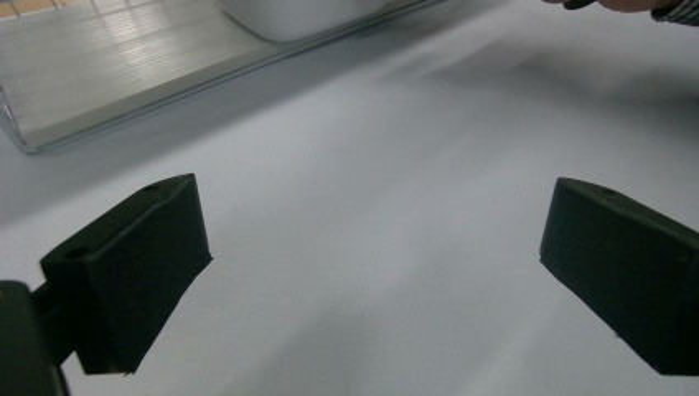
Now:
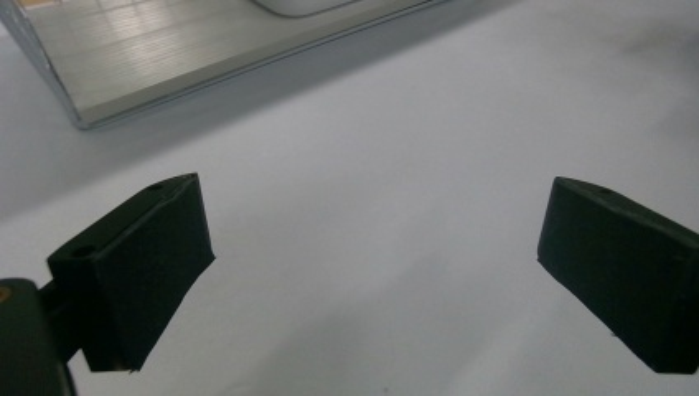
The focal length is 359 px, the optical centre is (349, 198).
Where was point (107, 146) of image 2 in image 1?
[56, 171]
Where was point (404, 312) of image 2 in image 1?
[367, 357]
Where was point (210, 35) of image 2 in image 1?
[174, 48]
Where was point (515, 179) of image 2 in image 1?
[496, 196]
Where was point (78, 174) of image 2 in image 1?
[20, 204]
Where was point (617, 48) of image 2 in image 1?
[608, 49]
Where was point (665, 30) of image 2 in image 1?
[658, 29]
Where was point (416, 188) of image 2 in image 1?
[387, 211]
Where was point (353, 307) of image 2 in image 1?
[310, 352]
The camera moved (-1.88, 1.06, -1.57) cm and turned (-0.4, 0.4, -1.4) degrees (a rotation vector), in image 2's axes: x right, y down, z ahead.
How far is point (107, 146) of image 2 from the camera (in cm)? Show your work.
Same point in image 1: (56, 171)
Lens distortion: small
Corrected for the turn = (56, 171) rotated by (0.4, -0.4, 1.4) degrees = (52, 161)
Disparity in x = 52 - 107 = -55 px
Pixels from centre = 52 - 349 = -297 px
Depth = (focal length * move right - pixels from centre * move ahead) / disparity = (359 * (-1.88) - (-297) * (-1.57)) / (-55) = (-674.92 - 466.29) / (-55) = -1141.21 / (-55) = 20.7 cm
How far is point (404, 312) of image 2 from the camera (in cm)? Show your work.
Same point in image 1: (367, 357)
Lens distortion: small
Corrected for the turn = (367, 357) rotated by (0.4, -0.4, 1.4) degrees = (361, 354)
Disparity in x = 361 - 404 = -43 px
Pixels from centre = 361 - 349 = 12 px
Depth = (focal length * move right - pixels from centre * move ahead) / disparity = (359 * (-1.88) - 12 * (-1.57)) / (-43) = (-674.92 - (-18.84)) / (-43) = -656.08 / (-43) = 15.3 cm
